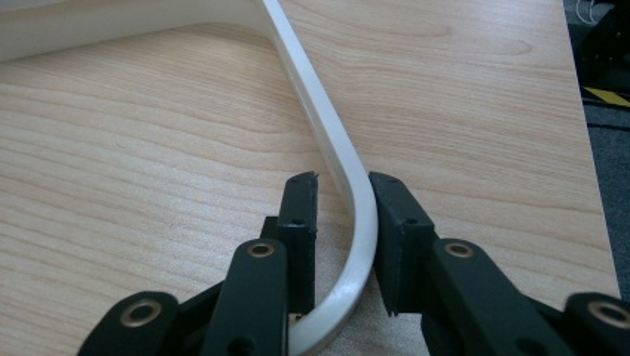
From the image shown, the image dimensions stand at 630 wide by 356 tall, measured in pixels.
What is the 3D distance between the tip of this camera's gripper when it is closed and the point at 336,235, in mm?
14

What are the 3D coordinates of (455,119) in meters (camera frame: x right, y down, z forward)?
(0.065, -0.027, 0.148)

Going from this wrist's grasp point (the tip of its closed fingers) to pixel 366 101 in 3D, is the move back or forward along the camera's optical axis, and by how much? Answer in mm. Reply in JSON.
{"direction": "forward", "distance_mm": 39}

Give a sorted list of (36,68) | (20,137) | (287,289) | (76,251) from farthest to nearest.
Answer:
1. (36,68)
2. (20,137)
3. (76,251)
4. (287,289)

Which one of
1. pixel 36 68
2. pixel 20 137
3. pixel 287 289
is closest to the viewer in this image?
pixel 287 289

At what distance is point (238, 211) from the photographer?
12.3 cm

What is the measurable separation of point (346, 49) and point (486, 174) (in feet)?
0.304

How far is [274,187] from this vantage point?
0.128 m

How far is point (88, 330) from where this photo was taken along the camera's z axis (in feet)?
0.335

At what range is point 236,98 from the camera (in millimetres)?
151

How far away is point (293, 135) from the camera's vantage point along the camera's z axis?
0.141 m

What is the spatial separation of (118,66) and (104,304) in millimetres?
117

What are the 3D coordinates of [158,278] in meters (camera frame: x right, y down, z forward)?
(-0.053, 0.035, 0.110)

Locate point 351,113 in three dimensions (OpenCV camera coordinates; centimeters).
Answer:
(1.7, -3.0, 14.8)

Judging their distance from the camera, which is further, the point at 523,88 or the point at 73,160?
the point at 523,88

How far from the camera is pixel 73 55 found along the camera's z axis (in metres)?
0.164

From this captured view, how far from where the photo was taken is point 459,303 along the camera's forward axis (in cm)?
5.5

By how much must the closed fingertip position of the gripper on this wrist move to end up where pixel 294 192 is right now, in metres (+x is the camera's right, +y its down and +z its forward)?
(-0.014, -0.003, -0.027)

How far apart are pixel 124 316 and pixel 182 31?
16.4 centimetres

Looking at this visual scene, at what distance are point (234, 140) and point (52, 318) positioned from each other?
0.286 feet

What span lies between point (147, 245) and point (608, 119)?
1.236m

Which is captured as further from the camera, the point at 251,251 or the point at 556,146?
the point at 556,146

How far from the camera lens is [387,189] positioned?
8.7 cm

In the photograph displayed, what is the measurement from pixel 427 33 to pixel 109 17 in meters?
0.166

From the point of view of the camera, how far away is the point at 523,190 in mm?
130

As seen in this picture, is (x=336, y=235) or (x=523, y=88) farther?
(x=523, y=88)

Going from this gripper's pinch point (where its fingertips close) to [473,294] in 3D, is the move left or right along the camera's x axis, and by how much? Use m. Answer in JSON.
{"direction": "right", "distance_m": 0.018}
